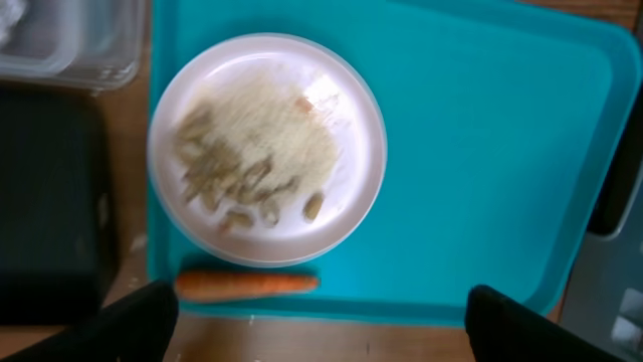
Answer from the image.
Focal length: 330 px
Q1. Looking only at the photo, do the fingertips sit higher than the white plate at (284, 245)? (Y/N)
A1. N

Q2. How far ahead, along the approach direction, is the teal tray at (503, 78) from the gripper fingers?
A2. approx. 0.230 m

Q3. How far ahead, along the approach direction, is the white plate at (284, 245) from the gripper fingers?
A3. approx. 0.168 m

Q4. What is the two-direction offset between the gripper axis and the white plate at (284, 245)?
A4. left by 0.033 m, then down by 0.109 m

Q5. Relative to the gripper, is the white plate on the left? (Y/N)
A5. Y

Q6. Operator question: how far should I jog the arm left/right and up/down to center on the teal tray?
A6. right by 0.162 m, then up by 0.028 m

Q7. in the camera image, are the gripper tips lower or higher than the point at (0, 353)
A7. higher

